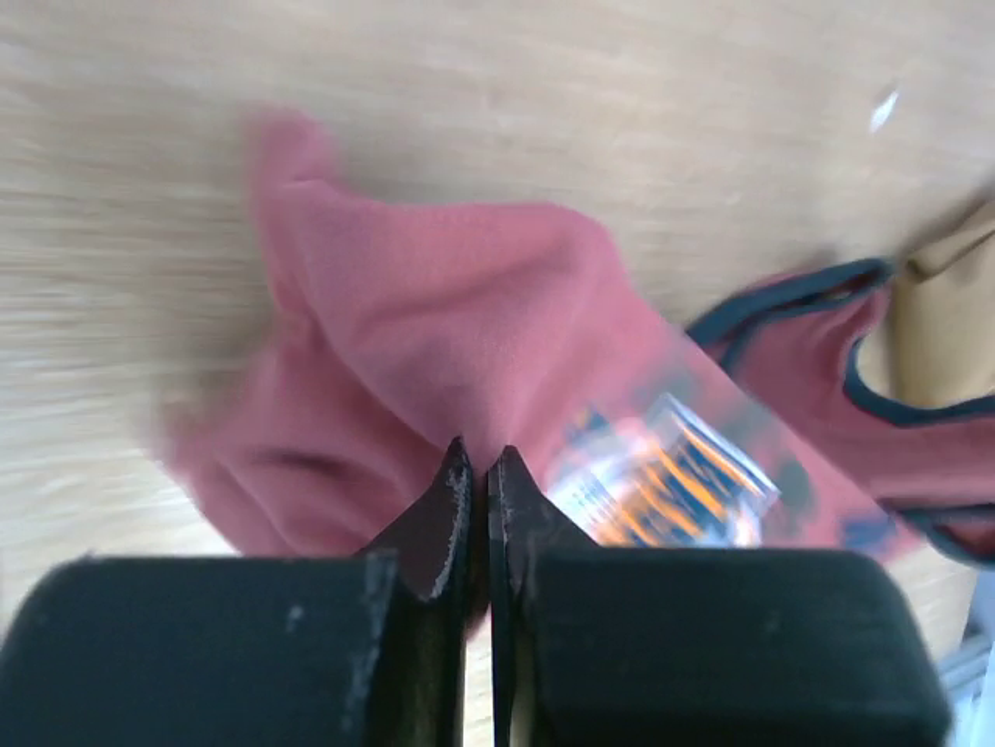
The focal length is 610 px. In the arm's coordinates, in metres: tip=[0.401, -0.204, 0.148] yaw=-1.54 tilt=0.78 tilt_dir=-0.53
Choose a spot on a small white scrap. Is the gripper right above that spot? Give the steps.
Small white scrap: at (886, 108)
Going straight down, the gripper lands at: (448, 426)
Offset right in the picture ≈ 0.364 m
Offset up in the picture ≈ 0.131 m
Picture right, in the arm's axes = (cos(yaw), sin(yaw)) = (cos(-1.54), sin(-1.54)) = (0.031, -1.000)
Picture up, in the arm's axes = (-sin(yaw), cos(yaw)) = (1.000, 0.031)
Move = offset right · picture right + offset up · picture up = 0.364 · (0.031, -1.000) + 0.131 · (1.000, 0.031) = (0.142, -0.360) m
Target = tip + move = (0.401, -0.204) + (0.142, -0.360) = (0.543, -0.564) m
Distance to move = √(0.142² + (-0.360)²) = 0.387 m
Lined up (within 0.02 m)? 0.387 ≥ 0.02, so no
